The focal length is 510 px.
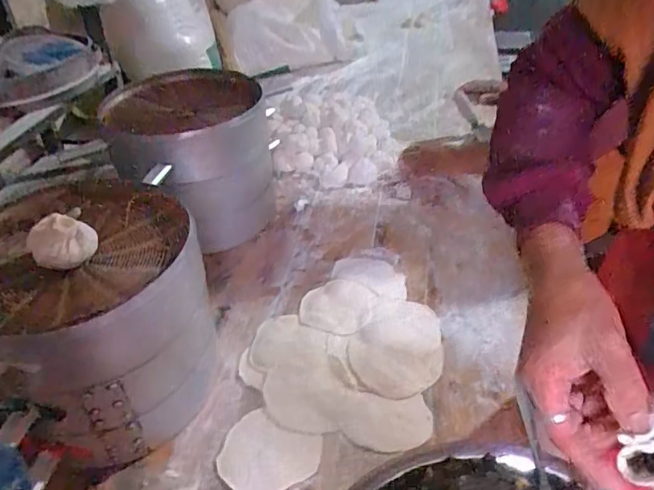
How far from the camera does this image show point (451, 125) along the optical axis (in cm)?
141.1

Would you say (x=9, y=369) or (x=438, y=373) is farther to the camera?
(x=438, y=373)

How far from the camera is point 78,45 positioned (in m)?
1.013

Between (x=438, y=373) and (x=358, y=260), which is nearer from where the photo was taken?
(x=438, y=373)

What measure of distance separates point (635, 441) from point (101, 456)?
1.828 ft

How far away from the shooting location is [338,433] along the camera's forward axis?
2.150 ft

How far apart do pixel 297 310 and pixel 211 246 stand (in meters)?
0.230

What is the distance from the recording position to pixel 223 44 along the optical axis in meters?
2.190

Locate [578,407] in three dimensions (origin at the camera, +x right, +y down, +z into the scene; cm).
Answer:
(17.8, 11.5, 36.0)

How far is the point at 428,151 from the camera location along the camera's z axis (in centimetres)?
118.9

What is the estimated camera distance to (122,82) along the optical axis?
1.022m

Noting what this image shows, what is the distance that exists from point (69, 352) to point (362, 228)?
63.5cm

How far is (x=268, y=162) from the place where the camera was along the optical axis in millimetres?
1177

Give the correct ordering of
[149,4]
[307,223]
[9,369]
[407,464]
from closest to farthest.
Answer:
[407,464] → [9,369] → [307,223] → [149,4]

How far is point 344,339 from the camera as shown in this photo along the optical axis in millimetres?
752

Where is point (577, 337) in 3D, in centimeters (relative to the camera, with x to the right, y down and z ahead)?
(16.3, 6.0, 33.2)

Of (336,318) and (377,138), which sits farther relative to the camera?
(377,138)

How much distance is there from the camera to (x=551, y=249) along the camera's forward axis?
38.4 centimetres

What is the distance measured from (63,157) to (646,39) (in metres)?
1.132

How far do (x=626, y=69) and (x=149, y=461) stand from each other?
668 mm

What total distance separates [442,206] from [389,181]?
5.31 inches

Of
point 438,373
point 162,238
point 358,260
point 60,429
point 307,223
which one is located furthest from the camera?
point 307,223

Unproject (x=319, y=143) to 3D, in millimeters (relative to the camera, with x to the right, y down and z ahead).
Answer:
(-17, -239, 1198)
